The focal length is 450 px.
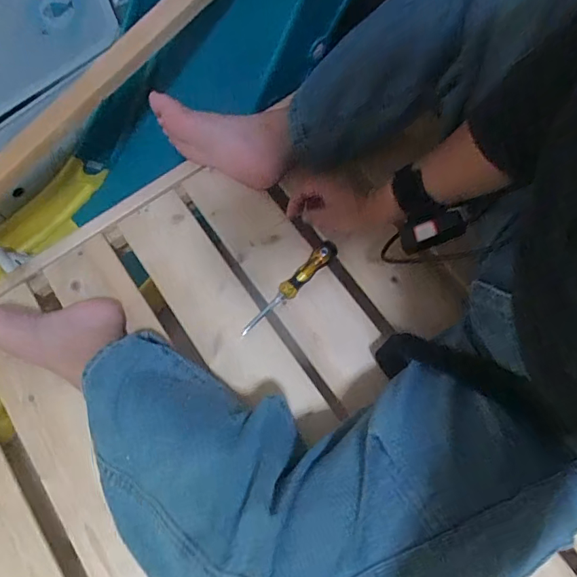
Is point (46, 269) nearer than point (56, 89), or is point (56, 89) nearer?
point (46, 269)

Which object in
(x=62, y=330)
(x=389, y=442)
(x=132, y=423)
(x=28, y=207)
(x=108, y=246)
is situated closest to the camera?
(x=389, y=442)

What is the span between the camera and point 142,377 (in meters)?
0.494

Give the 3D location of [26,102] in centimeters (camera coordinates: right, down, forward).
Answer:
(-48.5, -34.5, 83.9)

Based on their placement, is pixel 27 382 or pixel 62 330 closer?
pixel 62 330

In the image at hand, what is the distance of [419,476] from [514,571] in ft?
0.357

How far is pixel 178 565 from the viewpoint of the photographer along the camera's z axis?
372 millimetres

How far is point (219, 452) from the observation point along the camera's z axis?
404mm

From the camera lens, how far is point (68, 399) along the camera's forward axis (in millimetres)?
592

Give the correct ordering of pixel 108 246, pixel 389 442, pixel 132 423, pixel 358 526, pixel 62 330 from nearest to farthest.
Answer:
1. pixel 358 526
2. pixel 389 442
3. pixel 132 423
4. pixel 62 330
5. pixel 108 246

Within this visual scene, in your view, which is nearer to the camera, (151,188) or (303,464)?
(303,464)

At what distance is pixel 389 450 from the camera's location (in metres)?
0.387

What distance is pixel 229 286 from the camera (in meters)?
0.620

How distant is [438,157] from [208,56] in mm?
622

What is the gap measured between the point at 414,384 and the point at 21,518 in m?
0.471

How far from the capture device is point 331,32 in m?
0.754

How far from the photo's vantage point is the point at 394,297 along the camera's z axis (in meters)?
0.615

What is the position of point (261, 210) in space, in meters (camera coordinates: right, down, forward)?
(-0.039, -0.111, 0.640)

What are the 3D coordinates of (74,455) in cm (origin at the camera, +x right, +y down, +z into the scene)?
(-26.9, 20.9, 56.8)

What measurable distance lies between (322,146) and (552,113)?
267 mm

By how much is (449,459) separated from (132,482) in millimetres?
292

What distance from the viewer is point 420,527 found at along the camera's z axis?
351 millimetres

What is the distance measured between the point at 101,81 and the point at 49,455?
56.5cm
